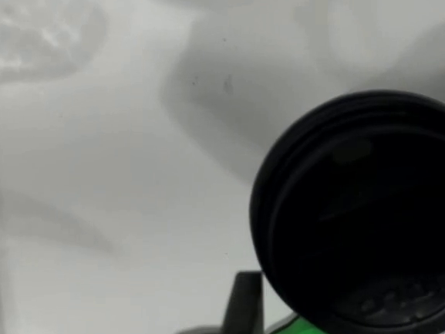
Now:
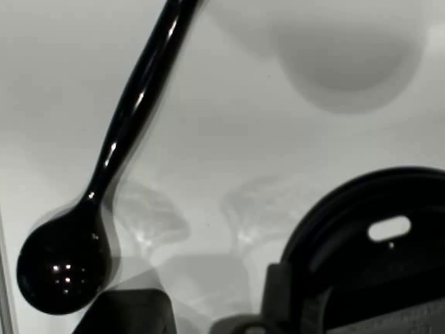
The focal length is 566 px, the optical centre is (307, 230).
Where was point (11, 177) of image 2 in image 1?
out of view
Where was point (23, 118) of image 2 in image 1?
out of view
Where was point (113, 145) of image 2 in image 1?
out of view
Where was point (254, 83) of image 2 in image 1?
out of view
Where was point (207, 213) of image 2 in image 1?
out of view
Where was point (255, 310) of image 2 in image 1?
out of view
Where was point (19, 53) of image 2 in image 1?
out of view
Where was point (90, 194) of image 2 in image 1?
out of view
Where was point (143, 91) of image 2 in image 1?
out of view
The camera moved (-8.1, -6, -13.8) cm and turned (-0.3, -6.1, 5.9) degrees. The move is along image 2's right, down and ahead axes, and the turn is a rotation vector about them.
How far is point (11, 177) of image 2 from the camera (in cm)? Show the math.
Same point in image 1: out of view, so can't triangulate
Depth by eye ≈ 38.0 cm
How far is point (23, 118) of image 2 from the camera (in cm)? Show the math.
Same point in image 1: out of view, so can't triangulate
Depth by eye ≈ 36.3 cm
